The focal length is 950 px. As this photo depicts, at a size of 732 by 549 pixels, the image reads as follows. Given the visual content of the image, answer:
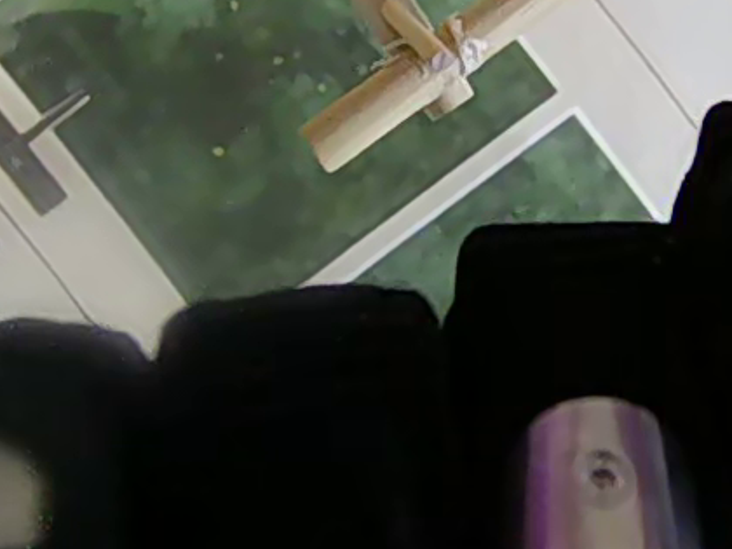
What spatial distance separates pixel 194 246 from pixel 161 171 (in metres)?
0.04

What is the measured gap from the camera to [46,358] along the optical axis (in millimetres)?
70

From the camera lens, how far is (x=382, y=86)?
0.851ft

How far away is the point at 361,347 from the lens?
0.235 feet

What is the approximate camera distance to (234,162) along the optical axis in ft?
1.64

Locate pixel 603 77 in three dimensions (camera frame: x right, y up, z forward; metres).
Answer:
(0.125, 0.104, 0.485)

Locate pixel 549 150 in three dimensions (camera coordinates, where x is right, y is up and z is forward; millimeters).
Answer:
(96, 64, 488)

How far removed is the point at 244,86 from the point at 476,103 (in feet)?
0.38

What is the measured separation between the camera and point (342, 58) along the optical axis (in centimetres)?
48.8

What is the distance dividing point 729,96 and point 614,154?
0.07 m

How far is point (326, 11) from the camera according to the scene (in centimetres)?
48.5

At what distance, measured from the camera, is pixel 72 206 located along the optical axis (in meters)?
0.51

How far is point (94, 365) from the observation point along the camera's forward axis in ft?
0.23

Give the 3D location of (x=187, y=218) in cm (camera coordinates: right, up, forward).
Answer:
(-8.5, 3.0, 50.6)

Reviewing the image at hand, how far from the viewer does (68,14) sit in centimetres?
49.9
